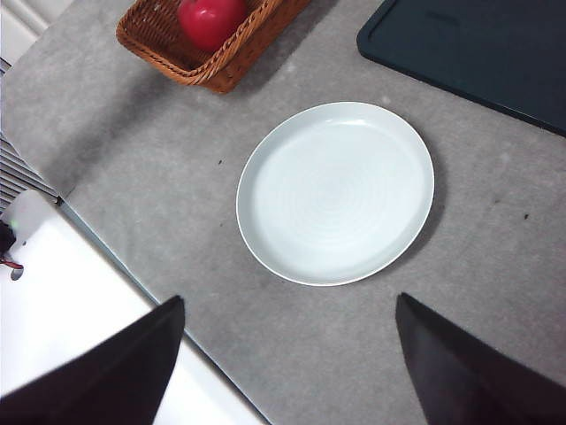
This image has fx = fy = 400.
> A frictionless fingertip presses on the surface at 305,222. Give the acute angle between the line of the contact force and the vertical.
1 deg.
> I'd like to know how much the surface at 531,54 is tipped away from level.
1 deg.
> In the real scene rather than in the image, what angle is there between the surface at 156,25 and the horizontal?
72 deg.
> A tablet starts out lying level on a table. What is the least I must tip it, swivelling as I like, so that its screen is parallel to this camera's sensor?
31 deg.
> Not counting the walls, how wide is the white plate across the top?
18 cm.
